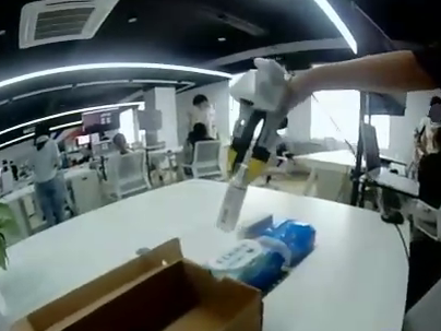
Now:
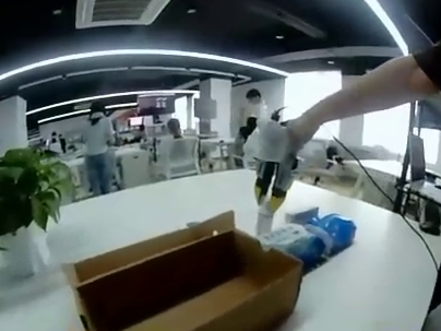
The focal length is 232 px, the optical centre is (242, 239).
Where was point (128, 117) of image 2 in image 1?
[75, 136]
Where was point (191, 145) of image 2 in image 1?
[139, 160]
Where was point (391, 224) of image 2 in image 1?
[351, 220]
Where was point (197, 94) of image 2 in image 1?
[141, 105]
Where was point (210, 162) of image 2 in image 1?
[159, 173]
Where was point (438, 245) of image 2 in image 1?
[406, 236]
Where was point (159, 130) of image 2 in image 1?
[106, 147]
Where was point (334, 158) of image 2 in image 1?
[284, 155]
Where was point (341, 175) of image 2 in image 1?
[292, 171]
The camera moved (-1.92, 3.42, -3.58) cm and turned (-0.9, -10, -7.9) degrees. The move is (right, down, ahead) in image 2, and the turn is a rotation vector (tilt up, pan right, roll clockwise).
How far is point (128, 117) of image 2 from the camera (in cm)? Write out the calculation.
In image 1: (75, 136)
Lens distortion: too large to triangulate
Depth ≈ 530.8 cm
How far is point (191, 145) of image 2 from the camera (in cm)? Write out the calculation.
In image 1: (139, 160)
Lens distortion: too large to triangulate
Depth ≈ 287.9 cm
